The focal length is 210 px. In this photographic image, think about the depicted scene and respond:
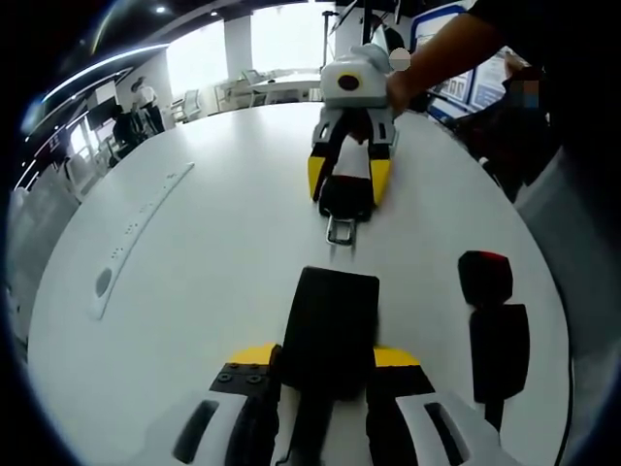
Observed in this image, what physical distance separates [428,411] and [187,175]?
1.242 ft

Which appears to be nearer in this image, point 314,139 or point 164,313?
point 164,313

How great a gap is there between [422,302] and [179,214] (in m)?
0.271

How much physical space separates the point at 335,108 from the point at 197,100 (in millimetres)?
4148

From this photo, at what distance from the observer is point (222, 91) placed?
2762mm

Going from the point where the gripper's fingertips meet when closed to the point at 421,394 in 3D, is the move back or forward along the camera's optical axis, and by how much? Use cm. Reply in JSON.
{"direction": "back", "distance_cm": 5.9}

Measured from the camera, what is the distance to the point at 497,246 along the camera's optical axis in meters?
0.176

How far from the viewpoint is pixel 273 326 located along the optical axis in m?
0.131

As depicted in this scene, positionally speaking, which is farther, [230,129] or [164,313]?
[230,129]

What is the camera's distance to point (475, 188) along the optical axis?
248mm

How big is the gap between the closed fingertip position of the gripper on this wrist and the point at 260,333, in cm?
4.6

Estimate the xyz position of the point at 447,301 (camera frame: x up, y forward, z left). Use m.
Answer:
(-0.041, 0.140, -0.102)

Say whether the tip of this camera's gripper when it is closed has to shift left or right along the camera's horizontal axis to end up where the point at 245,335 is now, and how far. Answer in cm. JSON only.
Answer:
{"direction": "left", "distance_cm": 5.6}

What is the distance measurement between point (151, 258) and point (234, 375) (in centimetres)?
17.7

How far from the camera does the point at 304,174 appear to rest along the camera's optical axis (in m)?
0.246

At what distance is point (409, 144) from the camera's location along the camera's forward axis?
330mm

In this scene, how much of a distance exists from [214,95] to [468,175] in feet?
14.657

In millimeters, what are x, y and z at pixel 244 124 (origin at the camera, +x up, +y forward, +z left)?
(309, 415, 190)

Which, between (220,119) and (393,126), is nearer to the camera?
(393,126)

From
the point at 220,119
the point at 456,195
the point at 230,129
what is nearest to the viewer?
the point at 456,195

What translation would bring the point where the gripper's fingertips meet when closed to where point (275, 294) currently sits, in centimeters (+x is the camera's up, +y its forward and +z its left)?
(2.6, 3.1, 3.7)

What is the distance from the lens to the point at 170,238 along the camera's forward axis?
7.17 inches

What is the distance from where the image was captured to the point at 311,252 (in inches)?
6.69

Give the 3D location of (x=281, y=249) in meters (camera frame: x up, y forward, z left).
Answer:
(0.000, 0.172, 0.033)

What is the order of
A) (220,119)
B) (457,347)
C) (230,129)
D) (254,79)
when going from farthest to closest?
(254,79), (220,119), (230,129), (457,347)

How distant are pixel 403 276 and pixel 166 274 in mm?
212

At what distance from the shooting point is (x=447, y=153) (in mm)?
322
